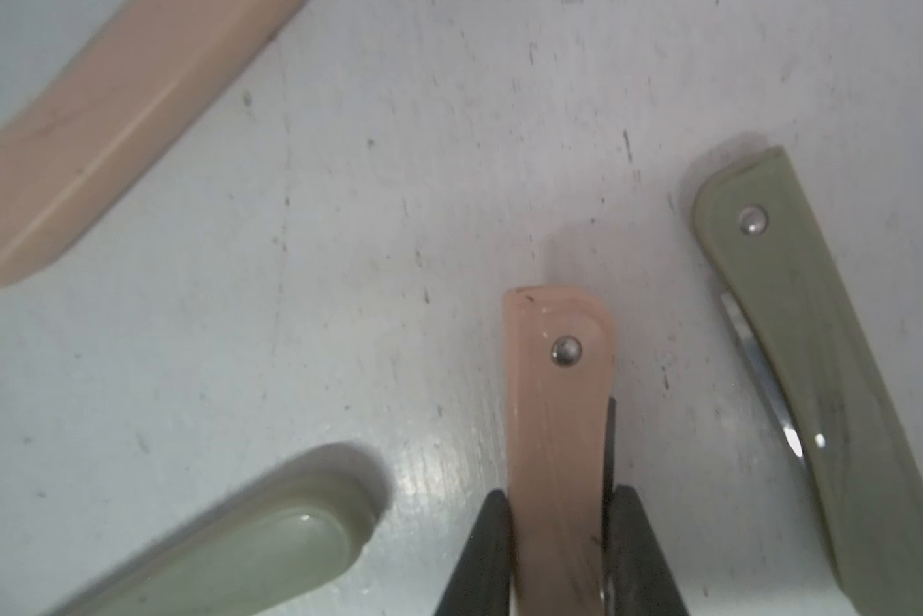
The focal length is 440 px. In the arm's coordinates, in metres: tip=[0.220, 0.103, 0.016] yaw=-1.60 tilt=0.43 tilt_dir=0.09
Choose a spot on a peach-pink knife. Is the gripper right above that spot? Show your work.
Peach-pink knife: at (562, 400)
Spot straight below the gripper: (543, 511)
Gap right in the picture ≈ 0.003 m
Gap up in the picture ≈ 0.026 m
Picture right, in the arm's axes = (cos(yaw), sin(yaw)) = (cos(-1.60), sin(-1.60)) = (-0.029, -1.000)
Picture up, in the arm's axes = (-sin(yaw), cos(yaw)) = (1.000, -0.029)
Move = gap right × picture right + gap up × picture up = 0.003 × (-0.029, -1.000) + 0.026 × (1.000, -0.029) = (0.026, -0.004) m
Target = tip + move = (0.220, 0.103) + (0.026, -0.004) = (0.246, 0.099) m
Length of the move = √(0.026² + (-0.004)²) = 0.026 m
Lined up (within 0.02 m)? 0.026 ≥ 0.02, so no
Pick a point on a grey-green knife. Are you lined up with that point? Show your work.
Grey-green knife: at (822, 400)
Spot straight below the gripper: (543, 511)
Gap right in the picture ≈ 0.054 m
Gap up in the picture ≈ 0.026 m
Picture right, in the arm's axes = (cos(yaw), sin(yaw)) = (cos(-1.60), sin(-1.60)) = (-0.029, -1.000)
Picture up, in the arm's axes = (-sin(yaw), cos(yaw)) = (1.000, -0.029)
Move = gap right × picture right + gap up × picture up = 0.054 × (-0.029, -1.000) + 0.026 × (1.000, -0.029) = (0.024, -0.055) m
Target = tip + move = (0.220, 0.103) + (0.024, -0.055) = (0.244, 0.048) m
Length of the move = √(0.024² + (-0.055)²) = 0.060 m
Lined up (within 0.02 m)? 0.060 ≥ 0.02, so no
